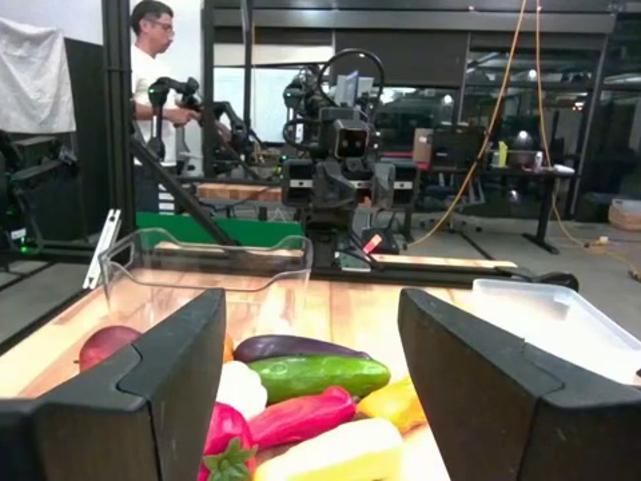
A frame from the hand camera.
Input: At what distance from the camera does the spot at <397, 56> appear?
[A] 14.7 feet
[B] 6.8 feet
Output: [A] 14.7 feet
Input: Tell me the distance from the viewpoint to the spot at <135, 159>.
[A] 4.0 feet
[B] 2.4 feet
Output: [B] 2.4 feet
Input: In three-dimensional space, how far apart are the spot at <626, 135> and the spot at <397, 56>?
[A] 17.2 feet
[B] 1.8 feet
[C] 8.2 feet
[D] 3.9 feet
Output: [C] 8.2 feet
Input: distance from camera to the spot at <636, 47>?
[A] 62.9 feet
[B] 129.6 feet
[C] 14.8 feet
[D] 30.5 feet
Output: [C] 14.8 feet
